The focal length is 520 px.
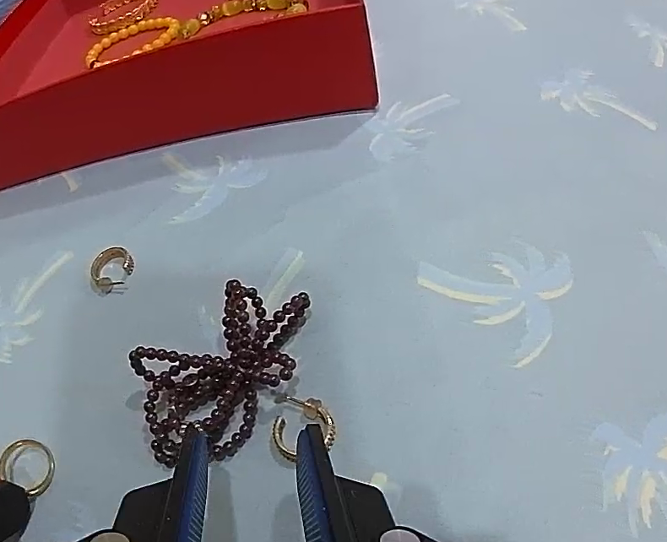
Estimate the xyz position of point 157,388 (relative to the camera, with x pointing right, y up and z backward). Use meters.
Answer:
(-0.054, -0.036, -0.153)

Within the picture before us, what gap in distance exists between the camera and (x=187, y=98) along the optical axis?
20.9 cm

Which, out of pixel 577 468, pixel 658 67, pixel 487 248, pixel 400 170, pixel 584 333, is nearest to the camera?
pixel 577 468

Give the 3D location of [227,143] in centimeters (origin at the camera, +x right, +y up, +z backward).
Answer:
(-4.5, 5.7, -22.3)

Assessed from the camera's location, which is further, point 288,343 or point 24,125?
point 24,125

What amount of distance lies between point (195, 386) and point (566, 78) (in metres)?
0.211

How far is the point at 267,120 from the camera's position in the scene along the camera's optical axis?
223 mm

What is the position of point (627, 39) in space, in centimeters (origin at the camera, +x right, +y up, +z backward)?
(16.9, 13.1, -24.0)

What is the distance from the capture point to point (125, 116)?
21.4cm

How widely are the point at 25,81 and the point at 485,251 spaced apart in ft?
1.093

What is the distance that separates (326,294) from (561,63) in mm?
172

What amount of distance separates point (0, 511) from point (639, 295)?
0.702 feet

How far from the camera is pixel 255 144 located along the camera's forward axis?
22.0 centimetres

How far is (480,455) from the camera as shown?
133 mm

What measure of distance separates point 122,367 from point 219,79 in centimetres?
12.1

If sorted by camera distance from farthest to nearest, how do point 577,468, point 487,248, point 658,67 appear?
point 658,67 > point 487,248 > point 577,468

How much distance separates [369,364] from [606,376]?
0.073 meters

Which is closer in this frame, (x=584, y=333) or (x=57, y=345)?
(x=584, y=333)

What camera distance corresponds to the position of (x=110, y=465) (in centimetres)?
14.5

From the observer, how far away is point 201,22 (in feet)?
0.987

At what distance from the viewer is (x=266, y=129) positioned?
22.5 centimetres

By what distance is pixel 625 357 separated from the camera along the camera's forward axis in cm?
14.2

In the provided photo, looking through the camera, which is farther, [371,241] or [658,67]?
[658,67]
